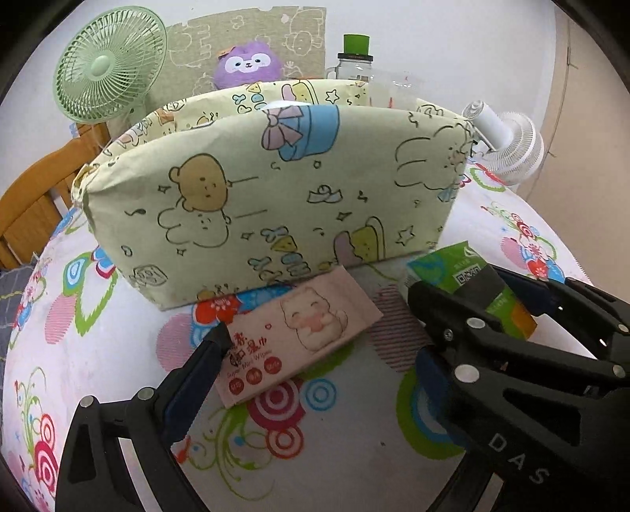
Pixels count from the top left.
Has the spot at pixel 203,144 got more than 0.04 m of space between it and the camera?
Yes.
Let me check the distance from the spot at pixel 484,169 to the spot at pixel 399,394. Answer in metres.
0.366
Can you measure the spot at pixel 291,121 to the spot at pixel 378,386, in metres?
0.119
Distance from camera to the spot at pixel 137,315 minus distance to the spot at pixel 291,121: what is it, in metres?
0.059
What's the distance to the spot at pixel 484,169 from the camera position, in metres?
0.288
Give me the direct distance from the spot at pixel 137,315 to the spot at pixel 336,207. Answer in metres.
0.143
